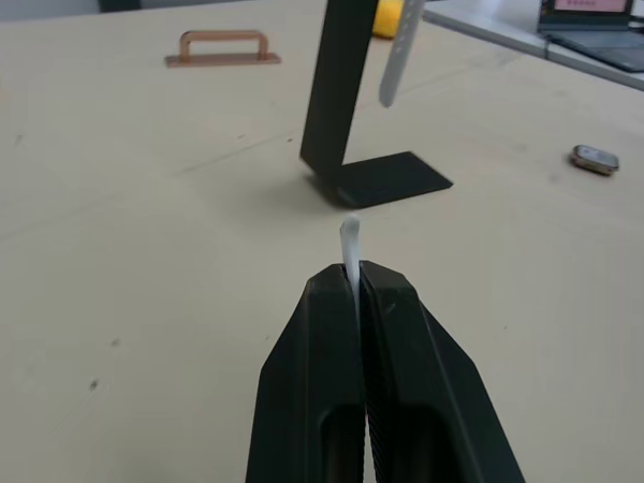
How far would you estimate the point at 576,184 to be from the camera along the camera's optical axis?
0.374 metres

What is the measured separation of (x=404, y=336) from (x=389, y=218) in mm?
236

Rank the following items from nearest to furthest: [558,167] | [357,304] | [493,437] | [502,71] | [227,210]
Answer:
[493,437] < [357,304] < [227,210] < [558,167] < [502,71]

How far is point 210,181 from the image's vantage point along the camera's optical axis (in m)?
0.301

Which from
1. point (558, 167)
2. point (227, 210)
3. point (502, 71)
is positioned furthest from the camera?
point (502, 71)

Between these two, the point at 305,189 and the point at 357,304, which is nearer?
the point at 357,304

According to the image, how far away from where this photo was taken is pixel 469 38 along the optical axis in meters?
0.758

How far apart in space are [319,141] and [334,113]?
0.023 m

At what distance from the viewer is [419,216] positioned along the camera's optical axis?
305 millimetres

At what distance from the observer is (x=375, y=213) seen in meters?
0.301

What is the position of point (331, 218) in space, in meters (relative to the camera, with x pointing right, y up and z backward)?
(0.006, 0.016, -0.288)

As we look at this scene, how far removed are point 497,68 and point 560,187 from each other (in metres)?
0.348

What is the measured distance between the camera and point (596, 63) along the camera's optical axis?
727mm

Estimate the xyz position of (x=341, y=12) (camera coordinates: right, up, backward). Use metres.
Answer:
(0.010, 0.121, -0.221)

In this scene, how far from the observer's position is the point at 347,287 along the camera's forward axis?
7.9cm

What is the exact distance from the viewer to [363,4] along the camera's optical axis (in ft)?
0.699

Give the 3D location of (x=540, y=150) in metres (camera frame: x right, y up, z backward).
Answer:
(0.217, 0.090, -0.418)

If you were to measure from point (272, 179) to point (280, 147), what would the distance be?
0.049m

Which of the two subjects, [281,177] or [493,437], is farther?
[281,177]

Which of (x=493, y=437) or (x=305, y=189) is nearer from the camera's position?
(x=493, y=437)

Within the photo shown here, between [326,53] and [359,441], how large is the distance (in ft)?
0.742

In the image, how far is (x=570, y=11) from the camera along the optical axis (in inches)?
33.65

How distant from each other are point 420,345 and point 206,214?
228mm
